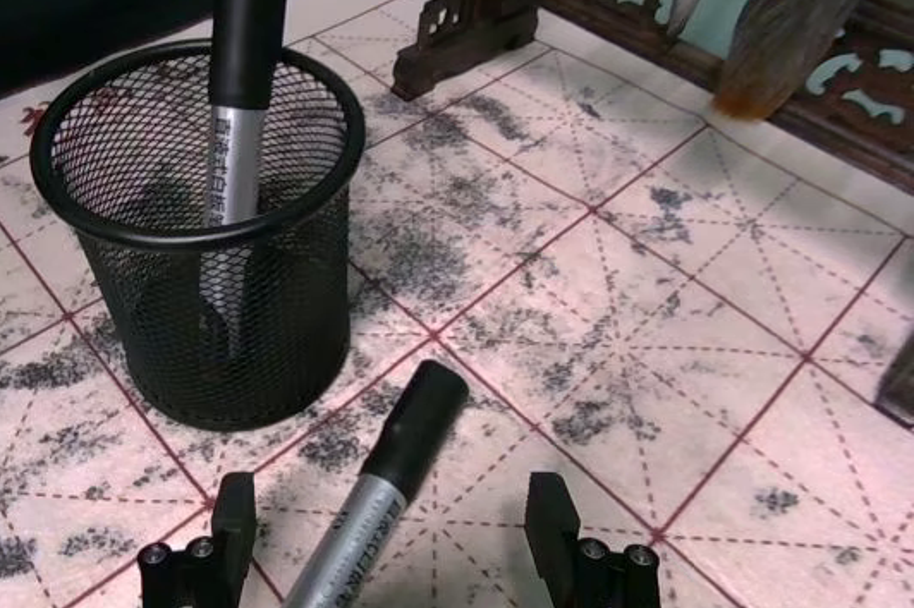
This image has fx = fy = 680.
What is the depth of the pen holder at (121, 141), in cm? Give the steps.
True size ≈ 12.4 cm
Opposite edges: (176, 420), (205, 41)
Apparent size = √((205 - 176)² + (420 - 41)²) = 380 px
Depth = focal length × true size / apparent size = 680 × 12.4 / 380 = 22.2 cm
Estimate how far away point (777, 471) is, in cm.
22.0
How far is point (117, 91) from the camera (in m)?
0.207
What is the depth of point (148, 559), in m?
0.134
